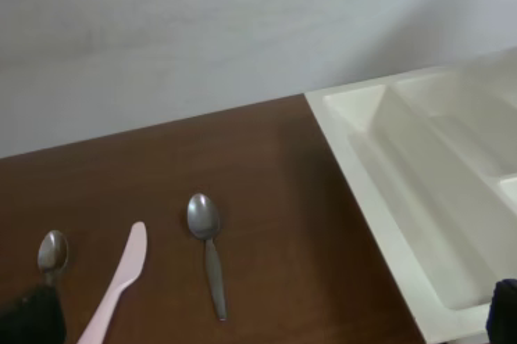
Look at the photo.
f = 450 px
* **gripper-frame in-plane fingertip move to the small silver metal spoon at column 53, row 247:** 20 centimetres to the left / 18 centimetres down
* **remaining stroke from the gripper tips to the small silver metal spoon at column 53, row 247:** 25 centimetres
